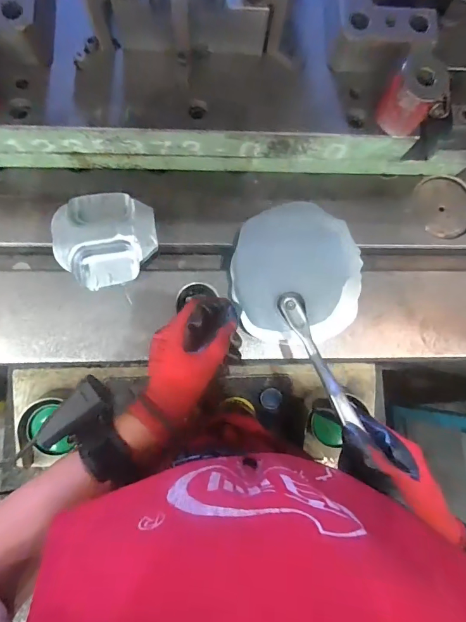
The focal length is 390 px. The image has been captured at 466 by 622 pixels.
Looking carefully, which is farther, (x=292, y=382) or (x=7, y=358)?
(x=292, y=382)

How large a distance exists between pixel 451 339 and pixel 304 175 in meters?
0.277

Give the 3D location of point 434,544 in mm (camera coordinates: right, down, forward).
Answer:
(131, 152, 253)

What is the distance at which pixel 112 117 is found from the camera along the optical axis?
16.12 inches

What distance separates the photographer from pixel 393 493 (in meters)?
0.303

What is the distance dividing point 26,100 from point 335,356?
1.451 feet

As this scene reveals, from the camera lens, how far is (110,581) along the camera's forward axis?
0.593ft

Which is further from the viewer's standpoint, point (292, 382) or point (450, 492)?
point (450, 492)

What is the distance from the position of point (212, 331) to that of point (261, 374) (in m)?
0.187

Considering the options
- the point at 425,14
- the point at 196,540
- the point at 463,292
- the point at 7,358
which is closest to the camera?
the point at 196,540

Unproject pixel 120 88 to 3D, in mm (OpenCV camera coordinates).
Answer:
(-120, -236, 414)

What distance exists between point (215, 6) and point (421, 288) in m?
0.400

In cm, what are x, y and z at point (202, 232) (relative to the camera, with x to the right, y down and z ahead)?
(-4.1, -10.4, 51.8)

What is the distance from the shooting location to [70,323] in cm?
46.3

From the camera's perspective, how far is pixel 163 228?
1.658ft

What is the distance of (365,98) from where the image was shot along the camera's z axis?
43.3cm

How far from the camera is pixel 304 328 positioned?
387mm

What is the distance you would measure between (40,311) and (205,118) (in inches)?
11.50

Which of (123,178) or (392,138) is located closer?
(392,138)

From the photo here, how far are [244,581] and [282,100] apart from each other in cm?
43.4

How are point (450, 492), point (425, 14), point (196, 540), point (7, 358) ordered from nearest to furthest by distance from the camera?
point (196, 540) → point (425, 14) → point (7, 358) → point (450, 492)

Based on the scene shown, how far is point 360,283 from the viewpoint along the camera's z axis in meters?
0.469

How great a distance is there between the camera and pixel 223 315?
0.391 metres
